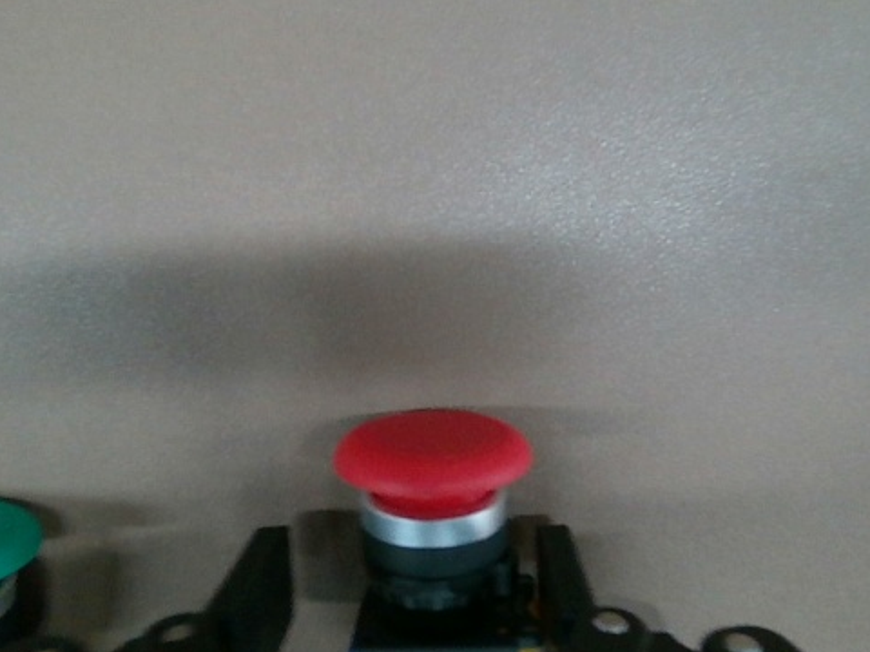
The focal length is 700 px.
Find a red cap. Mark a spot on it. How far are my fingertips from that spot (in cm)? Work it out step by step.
Where the fingertips would meet: at (411, 558), depth: about 16.4 cm
Red cap: at (430, 464), depth: about 13.9 cm
Forward = object depth - fingertip depth = 13.9 - 16.4 = -2.5 cm
Right of the fingertips: about 0.5 cm
Down from the fingertips: about -2.8 cm
Distance = sqrt(forward^2 + right^2 + down^2) = sqrt((-2.5)^2 + 0.5^2 + (-2.8)^2) = 3.8 cm
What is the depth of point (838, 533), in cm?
16.2
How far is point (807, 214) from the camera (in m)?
0.157
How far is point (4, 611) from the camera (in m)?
0.150
